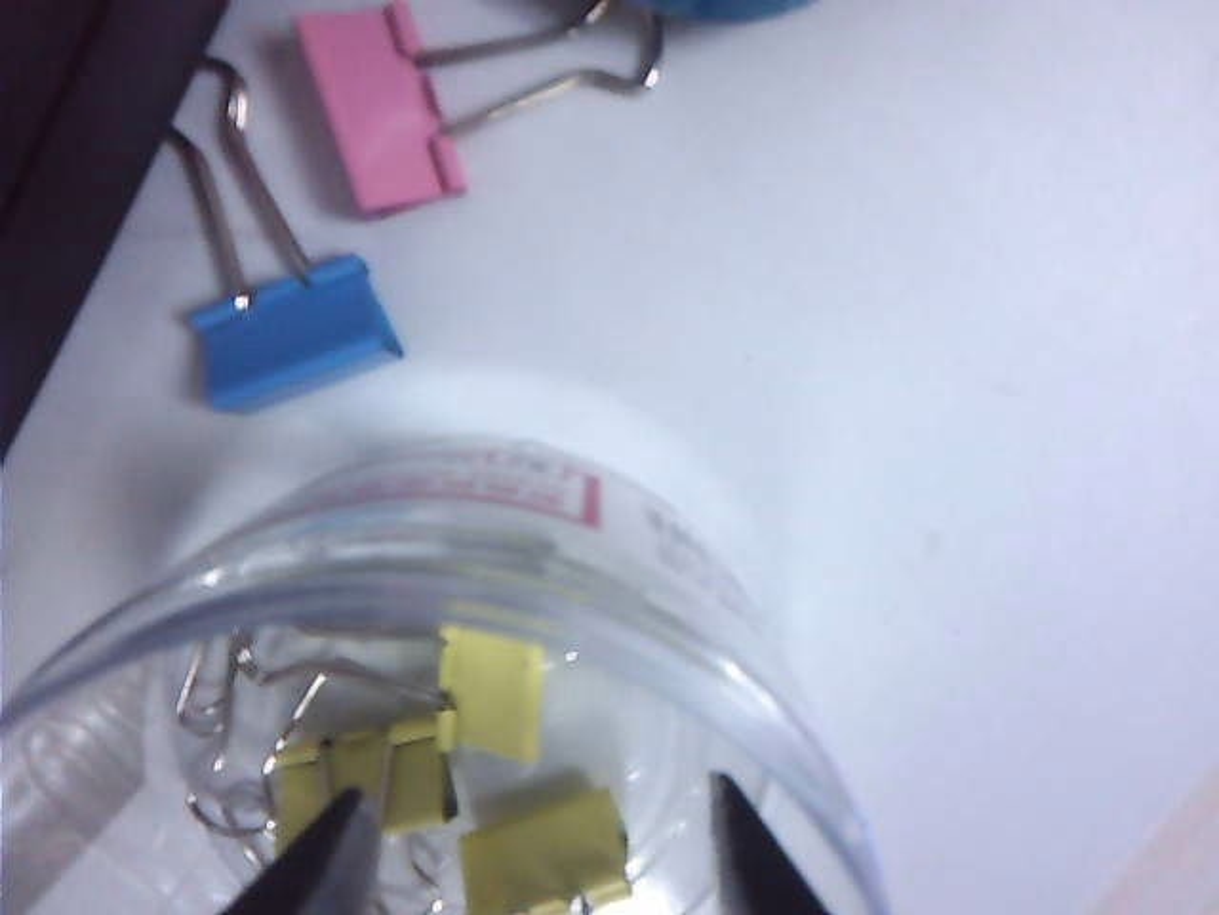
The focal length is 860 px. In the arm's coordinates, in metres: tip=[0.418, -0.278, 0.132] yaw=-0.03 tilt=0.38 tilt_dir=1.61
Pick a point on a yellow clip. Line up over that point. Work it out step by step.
Yellow clip: at (547, 853)
Where the gripper would land: (573, 668)
Gap right in the image ≈ -0.003 m
Gap up in the image ≈ -0.028 m
Image right, in the arm's axes = (cos(yaw), sin(yaw)) = (cos(-0.03), sin(-0.03)) = (1.000, -0.030)
Image up, in the arm's axes = (-sin(yaw), cos(yaw)) = (0.030, 1.000)
Move = gap right · image right + gap up · image up = -0.003 · (1.000, -0.030) + (-0.028) · (0.030, 1.000) = (-0.004, -0.028) m
New position = tip + move = (0.418, -0.278) + (-0.004, -0.028) = (0.414, -0.306) m
Length of the move = √((-0.004)² + (-0.028)²) = 0.028 m
Lined up already (within 0.02 m)? 0.028 ≥ 0.02, so no
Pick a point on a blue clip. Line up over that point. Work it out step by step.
Blue clip: at (298, 334)
Where the gripper would land: (573, 668)
Gap right in the image ≈ -0.038 m
Gap up in the image ≈ 0.051 m
Image right, in the arm's axes = (cos(yaw), sin(yaw)) = (cos(-0.03), sin(-0.03)) = (1.000, -0.030)
Image up, in the arm's axes = (-sin(yaw), cos(yaw)) = (0.030, 1.000)
Move = gap right · image right + gap up · image up = -0.038 · (1.000, -0.030) + 0.051 · (0.030, 1.000) = (-0.036, 0.052) m
New position = tip + move = (0.418, -0.278) + (-0.036, 0.052) = (0.382, -0.226) m
Length of the move = √((-0.036)² + 0.052²) = 0.063 m
Lined up already (within 0.02 m)? 0.063 ≥ 0.02, so no
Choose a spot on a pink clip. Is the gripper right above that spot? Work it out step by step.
Pink clip: at (391, 109)
Where the gripper would land: (573, 668)
Gap right in the image ≈ -0.024 m
Gap up in the image ≈ 0.080 m
Image right, in the arm's axes = (cos(yaw), sin(yaw)) = (cos(-0.03), sin(-0.03)) = (1.000, -0.030)
Image up, in the arm's axes = (-sin(yaw), cos(yaw)) = (0.030, 1.000)
Move = gap right · image right + gap up · image up = -0.024 · (1.000, -0.030) + 0.080 · (0.030, 1.000) = (-0.022, 0.081) m
New position = tip + move = (0.418, -0.278) + (-0.022, 0.081) = (0.396, -0.197) m
Length of the move = √((-0.022)² + 0.081²) = 0.084 m
Lined up (within 0.02 m)? 0.084 ≥ 0.02, so no
